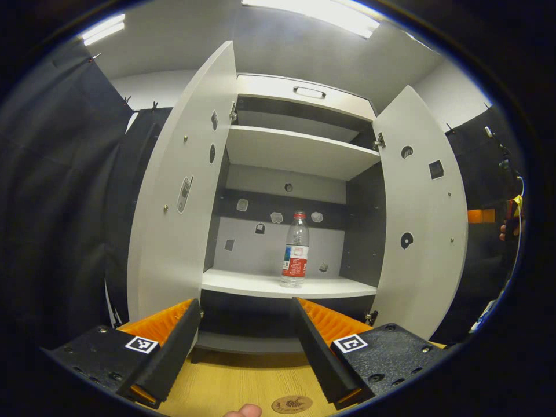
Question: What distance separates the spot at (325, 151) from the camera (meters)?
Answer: 0.550 m.

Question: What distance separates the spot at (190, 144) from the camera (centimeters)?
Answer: 21.1 cm.

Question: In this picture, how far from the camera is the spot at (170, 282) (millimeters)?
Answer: 189 mm.

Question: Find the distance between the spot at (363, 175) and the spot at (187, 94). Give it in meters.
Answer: 0.637 m.

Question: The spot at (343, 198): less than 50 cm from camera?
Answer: No.

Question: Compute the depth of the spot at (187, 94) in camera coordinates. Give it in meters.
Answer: 0.169 m.

